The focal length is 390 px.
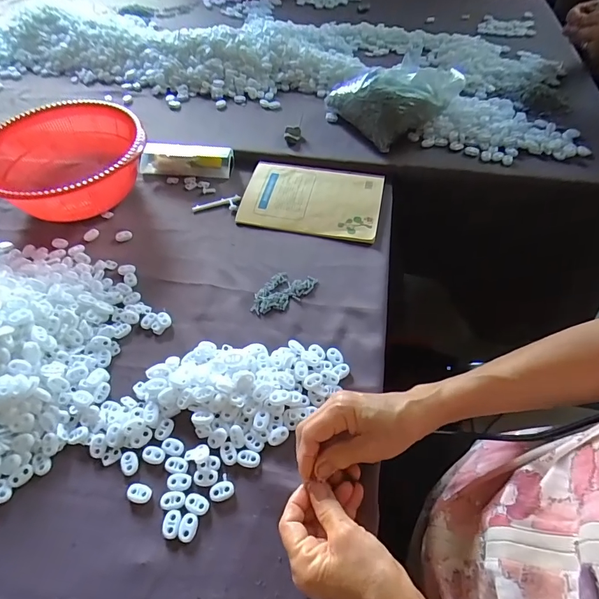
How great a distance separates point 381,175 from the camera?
2.138ft

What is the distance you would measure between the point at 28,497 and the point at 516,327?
3.061ft

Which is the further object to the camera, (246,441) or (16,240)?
(16,240)

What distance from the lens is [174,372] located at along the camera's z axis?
0.427 metres

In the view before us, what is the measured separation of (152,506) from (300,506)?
5.57 inches

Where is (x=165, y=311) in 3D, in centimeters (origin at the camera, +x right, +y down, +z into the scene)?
(-16.7, 1.5, 48.9)

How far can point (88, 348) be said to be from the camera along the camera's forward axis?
457mm

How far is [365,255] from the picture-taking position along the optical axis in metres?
0.551

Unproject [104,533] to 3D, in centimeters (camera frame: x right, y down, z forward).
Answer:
(-17.4, 20.9, 34.6)

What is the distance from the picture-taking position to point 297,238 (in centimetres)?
57.8

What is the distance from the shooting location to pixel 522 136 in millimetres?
692

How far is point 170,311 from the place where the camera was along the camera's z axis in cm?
49.3

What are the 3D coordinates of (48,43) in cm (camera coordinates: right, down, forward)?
(-60.0, -61.3, 93.8)

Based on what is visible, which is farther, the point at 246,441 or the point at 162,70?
the point at 162,70

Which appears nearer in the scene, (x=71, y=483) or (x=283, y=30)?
(x=71, y=483)

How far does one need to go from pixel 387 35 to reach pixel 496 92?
0.354 meters

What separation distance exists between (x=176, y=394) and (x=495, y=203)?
24.14 inches

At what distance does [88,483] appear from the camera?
373mm

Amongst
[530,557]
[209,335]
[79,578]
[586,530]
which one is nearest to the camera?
[586,530]

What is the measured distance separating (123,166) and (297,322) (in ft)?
1.088

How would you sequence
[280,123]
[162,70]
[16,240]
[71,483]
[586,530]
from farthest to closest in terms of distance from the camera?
[162,70] → [280,123] → [16,240] → [71,483] → [586,530]

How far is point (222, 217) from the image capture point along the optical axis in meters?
0.607

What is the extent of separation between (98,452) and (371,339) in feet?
1.040
